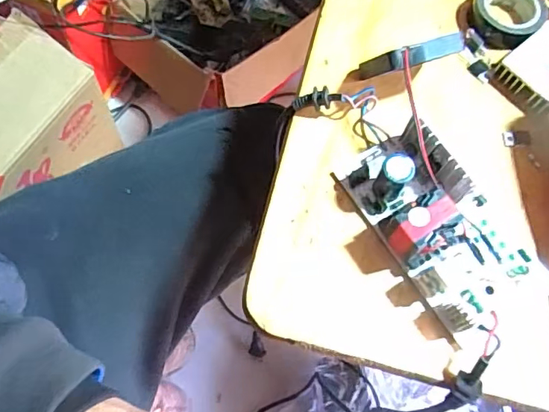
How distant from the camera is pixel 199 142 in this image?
438 mm

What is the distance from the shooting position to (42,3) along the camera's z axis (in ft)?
2.295

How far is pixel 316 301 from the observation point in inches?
11.63

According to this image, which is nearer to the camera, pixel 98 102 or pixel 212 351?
pixel 98 102

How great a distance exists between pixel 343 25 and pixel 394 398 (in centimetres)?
50.0

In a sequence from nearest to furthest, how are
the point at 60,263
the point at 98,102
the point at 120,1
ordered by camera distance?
1. the point at 60,263
2. the point at 98,102
3. the point at 120,1

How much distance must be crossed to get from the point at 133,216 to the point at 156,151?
6.7 centimetres

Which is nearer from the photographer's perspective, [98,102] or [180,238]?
[180,238]

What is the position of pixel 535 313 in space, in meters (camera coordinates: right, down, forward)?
(0.148, 0.061, 0.296)

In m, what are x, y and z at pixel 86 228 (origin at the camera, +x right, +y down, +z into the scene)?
(-0.144, 0.017, 0.387)

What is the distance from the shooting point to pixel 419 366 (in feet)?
0.939

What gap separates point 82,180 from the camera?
417 mm

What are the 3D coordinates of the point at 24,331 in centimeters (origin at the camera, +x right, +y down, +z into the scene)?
(-13.2, 6.6, 26.5)

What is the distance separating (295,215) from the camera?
12.37 inches

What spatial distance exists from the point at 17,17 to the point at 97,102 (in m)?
0.139

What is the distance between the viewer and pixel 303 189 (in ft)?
1.052

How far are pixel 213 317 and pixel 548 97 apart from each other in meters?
0.618

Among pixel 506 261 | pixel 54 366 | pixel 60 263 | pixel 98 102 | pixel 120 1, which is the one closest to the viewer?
pixel 54 366

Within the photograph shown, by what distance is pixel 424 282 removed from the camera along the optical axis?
0.281m

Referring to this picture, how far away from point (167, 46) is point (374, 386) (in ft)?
1.892

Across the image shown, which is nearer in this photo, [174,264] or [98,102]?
[174,264]

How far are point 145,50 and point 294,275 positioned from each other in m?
0.588

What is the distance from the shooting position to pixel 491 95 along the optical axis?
35.6cm
